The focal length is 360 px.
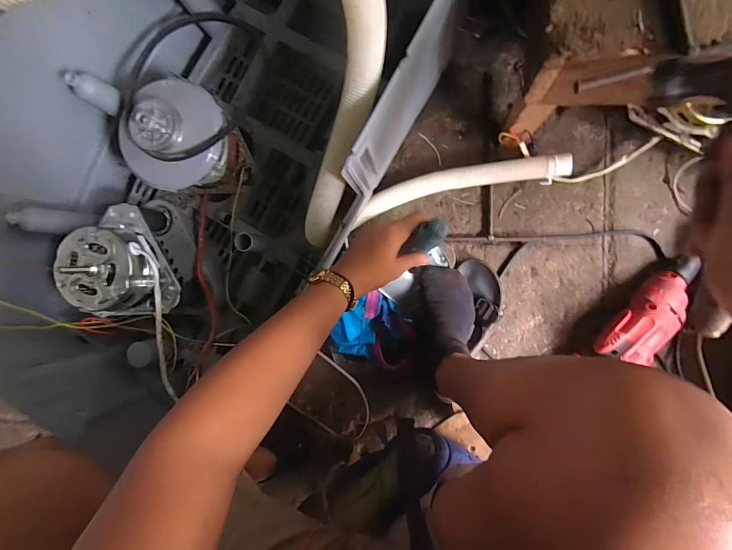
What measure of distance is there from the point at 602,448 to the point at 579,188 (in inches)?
21.85

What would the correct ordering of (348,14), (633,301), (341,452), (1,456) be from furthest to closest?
1. (341,452)
2. (633,301)
3. (1,456)
4. (348,14)

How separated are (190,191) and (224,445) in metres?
0.469

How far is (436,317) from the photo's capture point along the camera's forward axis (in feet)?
1.969

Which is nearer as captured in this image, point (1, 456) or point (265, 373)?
point (265, 373)

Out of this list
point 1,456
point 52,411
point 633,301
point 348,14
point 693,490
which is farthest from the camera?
point 633,301

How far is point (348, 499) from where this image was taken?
492mm

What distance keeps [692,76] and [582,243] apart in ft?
1.597

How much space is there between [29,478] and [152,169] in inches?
15.57

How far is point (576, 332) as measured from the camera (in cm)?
63.1

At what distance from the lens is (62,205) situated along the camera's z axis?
1.898 ft

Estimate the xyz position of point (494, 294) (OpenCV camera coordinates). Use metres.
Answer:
(0.226, 0.034, 0.630)

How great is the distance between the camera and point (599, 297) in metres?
0.630

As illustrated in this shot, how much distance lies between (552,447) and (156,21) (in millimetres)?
753

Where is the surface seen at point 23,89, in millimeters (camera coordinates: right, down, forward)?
(-446, -242, 465)

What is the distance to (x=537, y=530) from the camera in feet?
0.728

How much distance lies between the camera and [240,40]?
2.011ft

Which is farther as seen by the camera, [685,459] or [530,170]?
[530,170]

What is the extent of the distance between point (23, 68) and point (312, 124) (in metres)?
0.386

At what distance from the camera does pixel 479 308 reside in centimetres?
62.9

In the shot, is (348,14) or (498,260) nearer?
(348,14)

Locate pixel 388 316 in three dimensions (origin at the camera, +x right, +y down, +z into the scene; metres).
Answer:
(0.042, 0.077, 0.659)

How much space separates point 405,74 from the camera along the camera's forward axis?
1.241ft
